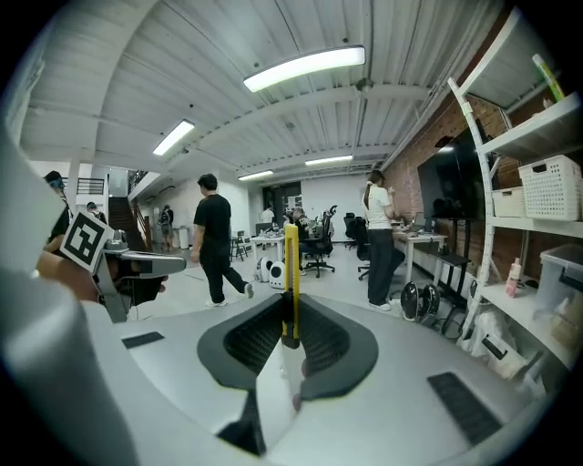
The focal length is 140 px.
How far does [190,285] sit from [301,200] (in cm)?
447.1

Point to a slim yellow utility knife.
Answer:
(291, 280)

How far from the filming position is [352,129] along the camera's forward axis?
8.033 ft

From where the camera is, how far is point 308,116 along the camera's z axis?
6.807ft

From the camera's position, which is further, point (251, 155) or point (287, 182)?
point (287, 182)

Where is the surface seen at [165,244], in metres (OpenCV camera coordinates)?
(-4.518, 0.421, 3.828)

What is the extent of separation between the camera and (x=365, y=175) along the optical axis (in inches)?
179.15

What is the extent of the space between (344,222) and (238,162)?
4179 millimetres

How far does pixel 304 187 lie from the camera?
5256mm

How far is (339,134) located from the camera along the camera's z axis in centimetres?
265.1

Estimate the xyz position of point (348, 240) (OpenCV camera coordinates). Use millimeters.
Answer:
(2058, 314, 5001)

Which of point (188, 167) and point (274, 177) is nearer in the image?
point (188, 167)

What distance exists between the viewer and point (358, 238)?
2.200m

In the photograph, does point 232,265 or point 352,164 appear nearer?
point 232,265

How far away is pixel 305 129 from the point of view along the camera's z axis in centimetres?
250.3

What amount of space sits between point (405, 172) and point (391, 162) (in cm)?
94.1

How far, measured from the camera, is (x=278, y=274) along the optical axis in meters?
2.059

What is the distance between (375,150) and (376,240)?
118.58 inches
